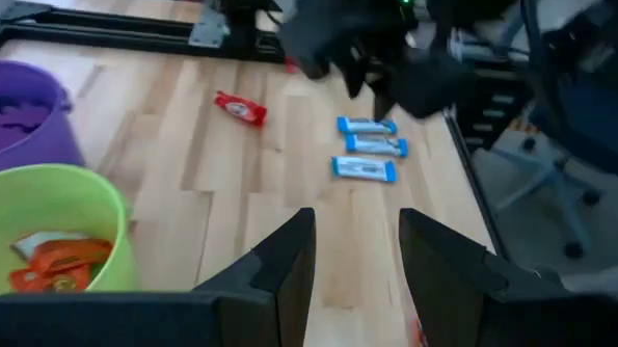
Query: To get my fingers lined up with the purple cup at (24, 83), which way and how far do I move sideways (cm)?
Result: Left 34.7 centimeters.
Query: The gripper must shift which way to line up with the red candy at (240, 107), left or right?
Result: Left.
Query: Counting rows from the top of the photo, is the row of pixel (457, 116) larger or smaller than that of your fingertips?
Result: Smaller.
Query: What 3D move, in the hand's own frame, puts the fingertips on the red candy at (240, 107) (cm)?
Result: Left 14.3 centimeters / down 3.8 centimeters / forward 40.4 centimeters.
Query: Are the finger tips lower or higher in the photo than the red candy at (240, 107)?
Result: Lower.
